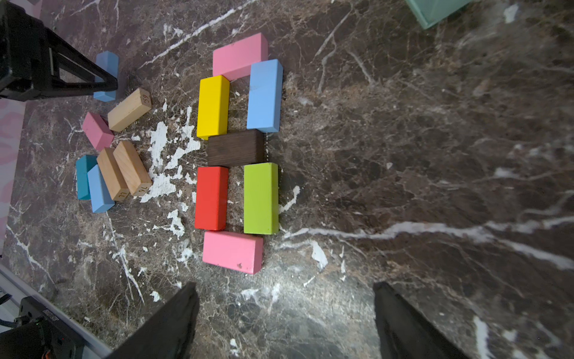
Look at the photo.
> What's the span of the pink block at pixel <236, 56> along its longest direction? I need it in mm. Just the number.
63
> open gripper how much for the light blue block at pixel <266, 83>? I need it in mm. Just the number.
32
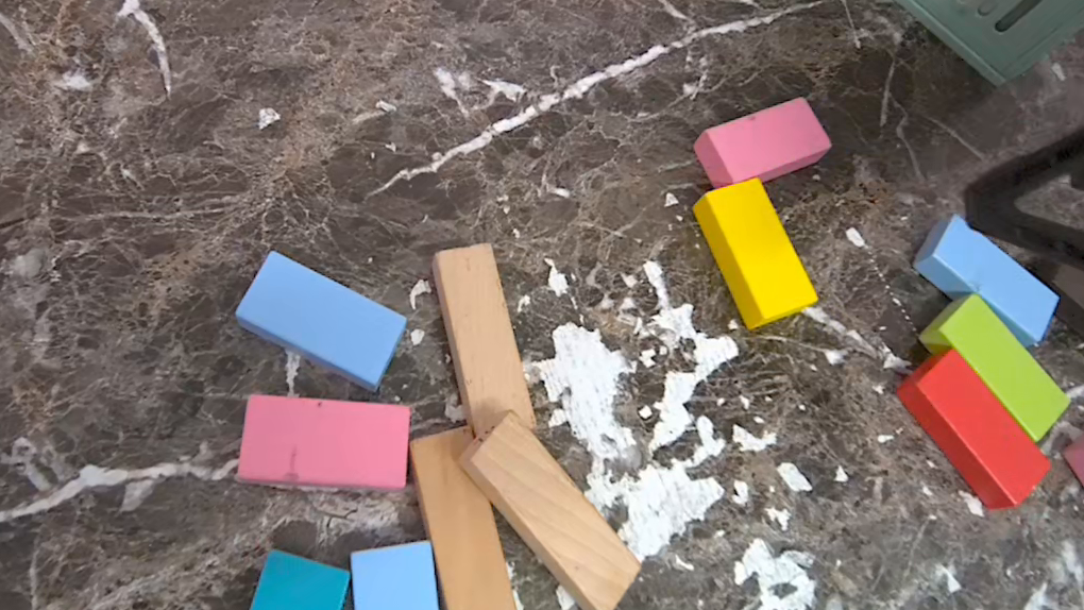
> What's the span of the light blue brick at pixel <297, 309> along its longest direction? I need it in mm. Just the number.
60
